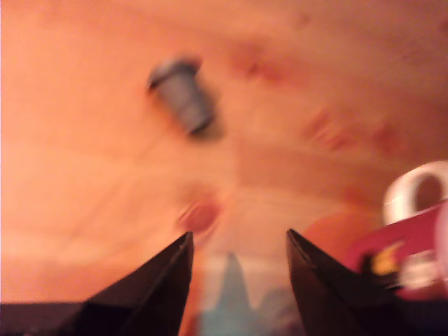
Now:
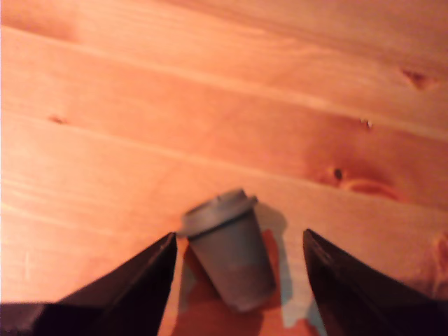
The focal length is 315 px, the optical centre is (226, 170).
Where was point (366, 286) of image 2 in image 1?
on the gripper
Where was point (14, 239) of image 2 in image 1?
[20, 102]
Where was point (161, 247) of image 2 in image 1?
on the gripper
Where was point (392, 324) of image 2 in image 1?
on the gripper
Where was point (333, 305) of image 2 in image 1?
on the gripper
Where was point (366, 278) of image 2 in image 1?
on the gripper
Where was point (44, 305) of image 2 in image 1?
on the gripper
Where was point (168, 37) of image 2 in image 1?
out of view
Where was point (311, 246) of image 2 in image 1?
on the gripper
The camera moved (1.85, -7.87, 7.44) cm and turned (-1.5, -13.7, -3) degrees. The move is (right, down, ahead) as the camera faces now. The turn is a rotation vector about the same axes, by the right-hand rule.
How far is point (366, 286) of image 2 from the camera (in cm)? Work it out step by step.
Match in image 1: it moves with the camera, so can't triangulate
Depth ~ 8.2 cm
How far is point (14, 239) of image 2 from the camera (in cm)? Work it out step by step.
Match in image 1: (20, 102)
Lens distortion: small
Corrected for the turn = (20, 102) rotated by (1.5, 13.7, 3) degrees = (117, 94)
Parallax in y = 94 - 239 = -145 px
Pixels from centre = 94 - 170 = -76 px
Depth = (focal length * move down - pixels from centre * move ahead) / parallax = (315 * (-7.87) - (-76) * 7.44) / (-145) = (-2479.05 - (-565.44)) / (-145) = -1913.61 / (-145) = 13.2 cm
